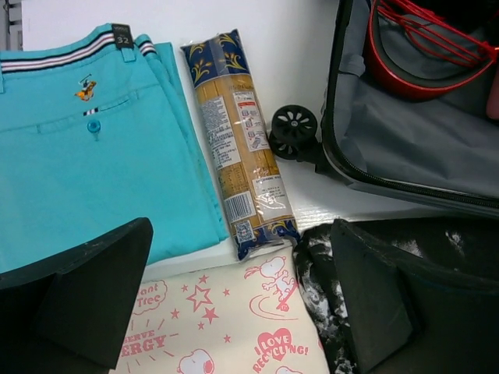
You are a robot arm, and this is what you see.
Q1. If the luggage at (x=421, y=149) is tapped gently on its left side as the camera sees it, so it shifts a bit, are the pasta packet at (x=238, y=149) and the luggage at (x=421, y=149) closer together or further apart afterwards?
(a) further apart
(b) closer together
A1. (a) further apart

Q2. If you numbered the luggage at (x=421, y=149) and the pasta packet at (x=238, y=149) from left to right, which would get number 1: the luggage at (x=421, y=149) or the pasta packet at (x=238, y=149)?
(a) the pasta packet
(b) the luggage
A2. (a) the pasta packet

